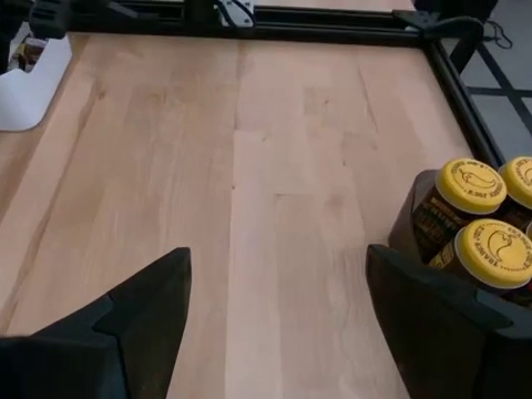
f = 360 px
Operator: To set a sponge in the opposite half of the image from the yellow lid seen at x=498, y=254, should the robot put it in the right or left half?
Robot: left
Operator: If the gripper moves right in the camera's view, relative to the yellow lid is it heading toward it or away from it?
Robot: toward it
